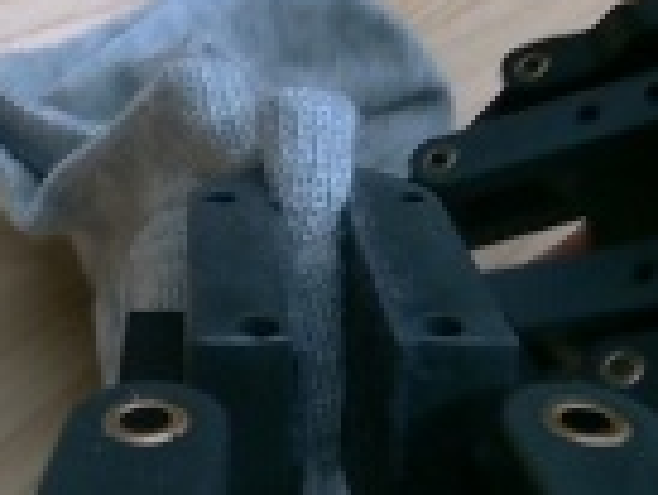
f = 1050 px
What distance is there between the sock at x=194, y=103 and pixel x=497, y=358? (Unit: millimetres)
About 50mm.
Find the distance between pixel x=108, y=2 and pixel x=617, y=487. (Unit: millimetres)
About 178mm.
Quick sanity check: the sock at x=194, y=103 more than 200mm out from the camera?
No.
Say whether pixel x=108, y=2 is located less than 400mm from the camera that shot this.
Yes.
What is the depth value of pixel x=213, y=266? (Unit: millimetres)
About 88mm.
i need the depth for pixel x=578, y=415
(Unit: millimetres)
About 74mm.
